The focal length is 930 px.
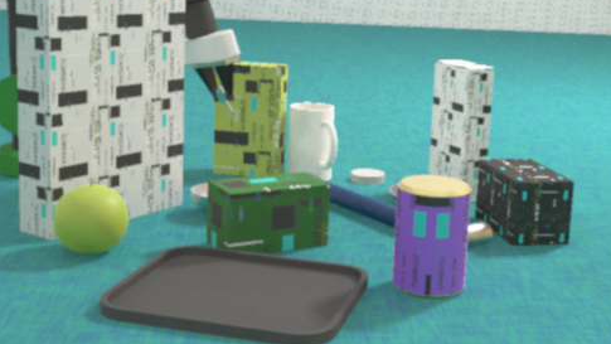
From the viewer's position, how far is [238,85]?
1.367 metres

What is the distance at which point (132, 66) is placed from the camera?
1.119 m

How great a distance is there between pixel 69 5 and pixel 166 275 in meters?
0.319

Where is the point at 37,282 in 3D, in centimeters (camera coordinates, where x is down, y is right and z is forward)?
(10.9, -26.5, 93.8)

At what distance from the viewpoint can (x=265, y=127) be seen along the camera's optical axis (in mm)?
1372

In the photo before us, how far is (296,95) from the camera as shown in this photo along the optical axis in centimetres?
219.9

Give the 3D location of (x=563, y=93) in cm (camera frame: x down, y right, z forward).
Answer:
(-20.3, 67.2, 239.3)

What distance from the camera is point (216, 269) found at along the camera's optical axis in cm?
98.5

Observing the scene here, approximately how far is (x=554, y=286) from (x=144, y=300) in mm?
421

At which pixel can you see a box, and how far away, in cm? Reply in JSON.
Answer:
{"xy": [100, 92], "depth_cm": 108.6}

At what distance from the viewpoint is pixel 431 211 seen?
2.963ft

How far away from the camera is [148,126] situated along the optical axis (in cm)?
115.7

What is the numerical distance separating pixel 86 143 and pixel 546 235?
0.551 metres

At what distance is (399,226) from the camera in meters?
0.930

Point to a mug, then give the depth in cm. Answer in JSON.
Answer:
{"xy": [311, 139], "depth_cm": 136.1}

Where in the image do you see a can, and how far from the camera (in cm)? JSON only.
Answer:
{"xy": [431, 236], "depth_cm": 90.9}

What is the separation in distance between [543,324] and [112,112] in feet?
1.806
